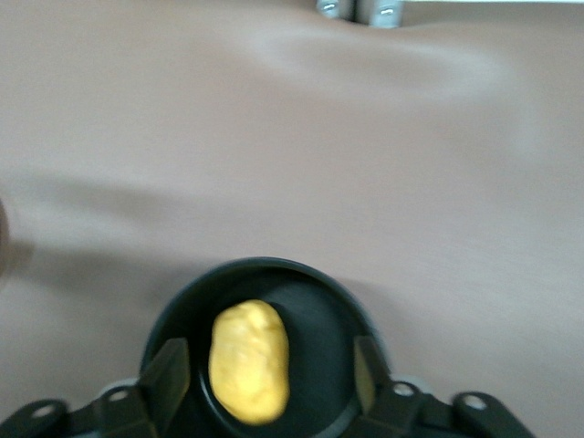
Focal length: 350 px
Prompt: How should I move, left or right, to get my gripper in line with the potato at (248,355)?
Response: Easy: left.

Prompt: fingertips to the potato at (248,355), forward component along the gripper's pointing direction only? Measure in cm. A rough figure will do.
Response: 9 centimeters in the pointing direction.

